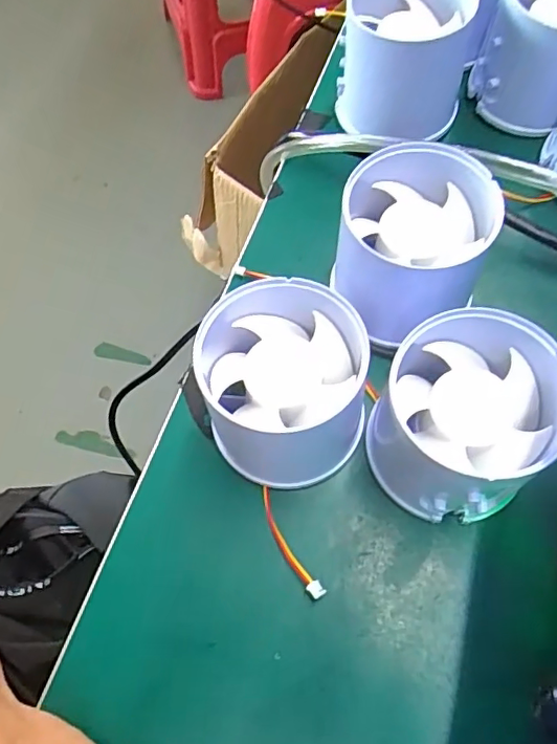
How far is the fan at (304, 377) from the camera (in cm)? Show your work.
Endpoints: (280, 277), (280, 489)
Actual span ≈ 7.0 cm
Apparent span = 489 - 277 = 212 px
Focal length ≈ 590 px
Distance from the camera = focal length × actual span / apparent span = 590 × 7.0 / 212 = 19.5 cm
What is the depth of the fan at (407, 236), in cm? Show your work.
Endpoints: (394, 145), (394, 350)
Actual span ≈ 7.4 cm
Apparent span = 350 - 145 = 205 px
Distance from the camera = focal length × actual span / apparent span = 590 × 7.4 / 205 = 21.3 cm
